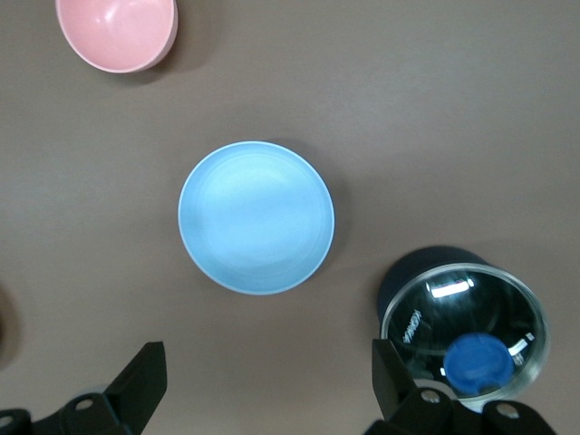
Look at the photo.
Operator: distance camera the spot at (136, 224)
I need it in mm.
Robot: Depth: 490 mm.
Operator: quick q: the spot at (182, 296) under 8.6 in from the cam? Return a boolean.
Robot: false
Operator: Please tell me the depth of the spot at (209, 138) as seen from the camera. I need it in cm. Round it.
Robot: The camera is 45 cm from the spot at (209, 138).
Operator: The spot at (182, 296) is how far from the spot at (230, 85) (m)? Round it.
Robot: Estimated: 0.30 m.
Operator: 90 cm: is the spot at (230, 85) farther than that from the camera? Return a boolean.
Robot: false
